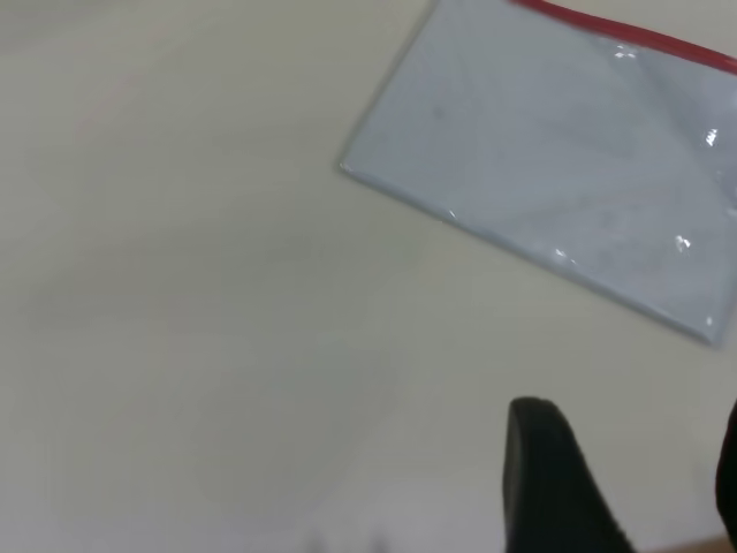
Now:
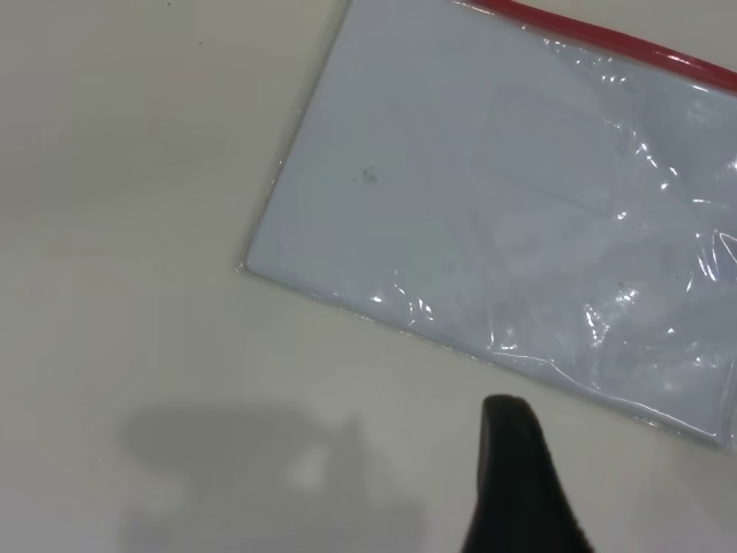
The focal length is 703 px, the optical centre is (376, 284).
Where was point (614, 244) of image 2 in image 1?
[628, 178]
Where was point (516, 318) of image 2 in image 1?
[543, 225]
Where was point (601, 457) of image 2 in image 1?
[608, 333]
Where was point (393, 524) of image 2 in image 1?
[434, 362]
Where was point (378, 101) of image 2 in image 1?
[445, 69]
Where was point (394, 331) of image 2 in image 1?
[445, 227]
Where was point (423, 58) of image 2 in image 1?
[482, 41]
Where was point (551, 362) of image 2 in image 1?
[569, 259]
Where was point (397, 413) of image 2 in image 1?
[443, 284]
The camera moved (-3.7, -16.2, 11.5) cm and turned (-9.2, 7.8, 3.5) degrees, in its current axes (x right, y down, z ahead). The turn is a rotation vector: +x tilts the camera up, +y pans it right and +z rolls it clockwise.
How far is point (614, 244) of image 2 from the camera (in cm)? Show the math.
Same point in image 1: (628, 178)
Lens distortion: small
Corrected for the turn = (628, 178) rotated by (9.2, -7.8, -3.5) degrees = (522, 52)
Disparity in y = 52 − 244 = -192 px
Pixels from centre = 52 − 284 = -232 px
Depth = (focal length × move down − pixels from centre × move ahead) ÷ disparity = (703 × (-16.2) − (-232) × 11.5) ÷ (-192) = (-11388.6 − (-2668)) ÷ (-192) = -8720.6 ÷ (-192) = 45.4 cm
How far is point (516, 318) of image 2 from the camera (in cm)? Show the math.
Same point in image 1: (543, 225)
Lens distortion: small
Corrected for the turn = (543, 225) rotated by (9.2, -7.8, -3.5) degrees = (440, 104)
Disparity in y = 104 − 318 = -214 px
Pixels from centre = 104 − 284 = -180 px
Depth = (focal length × move down − pixels from centre × move ahead) ÷ disparity = (703 × (-16.2) − (-180) × 11.5) ÷ (-214) = (-11388.6 − (-2070)) ÷ (-214) = -9318.6 ÷ (-214) = 43.5 cm
